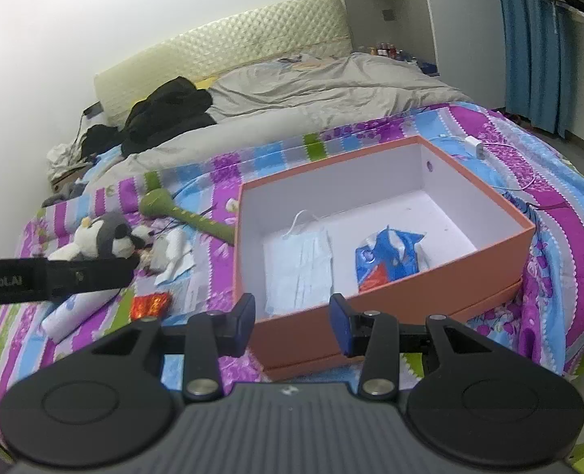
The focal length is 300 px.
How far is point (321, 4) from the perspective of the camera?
1.611m

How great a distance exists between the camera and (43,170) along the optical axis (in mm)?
1506

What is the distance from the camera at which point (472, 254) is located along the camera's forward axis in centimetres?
26.1

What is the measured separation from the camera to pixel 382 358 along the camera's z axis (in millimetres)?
67

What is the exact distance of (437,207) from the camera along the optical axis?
20.09 inches

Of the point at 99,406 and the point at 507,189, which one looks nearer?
the point at 99,406

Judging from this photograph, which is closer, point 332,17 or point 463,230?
point 463,230

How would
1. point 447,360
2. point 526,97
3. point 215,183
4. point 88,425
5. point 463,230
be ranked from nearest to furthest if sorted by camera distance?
point 88,425 < point 447,360 < point 463,230 < point 215,183 < point 526,97

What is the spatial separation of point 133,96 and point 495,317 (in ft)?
7.456

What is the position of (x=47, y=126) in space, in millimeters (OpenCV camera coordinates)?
(-1819, -800, 1568)

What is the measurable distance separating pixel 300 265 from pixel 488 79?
2280 millimetres

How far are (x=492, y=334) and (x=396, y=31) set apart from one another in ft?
7.635

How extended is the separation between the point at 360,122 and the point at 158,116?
82.6 cm

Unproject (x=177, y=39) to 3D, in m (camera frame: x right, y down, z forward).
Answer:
(-0.779, -1.331, 1.612)

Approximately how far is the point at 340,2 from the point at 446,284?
2168 mm

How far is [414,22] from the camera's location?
156.3cm

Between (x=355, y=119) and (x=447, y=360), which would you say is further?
(x=355, y=119)

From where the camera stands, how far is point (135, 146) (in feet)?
3.550

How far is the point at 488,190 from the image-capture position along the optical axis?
0.334m

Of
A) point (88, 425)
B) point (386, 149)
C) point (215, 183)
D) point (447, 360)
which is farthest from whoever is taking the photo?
point (215, 183)

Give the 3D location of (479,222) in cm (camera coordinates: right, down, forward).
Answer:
(27.7, -2.0, 38.2)

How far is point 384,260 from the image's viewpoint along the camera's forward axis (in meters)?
0.415

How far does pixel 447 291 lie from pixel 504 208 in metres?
0.141
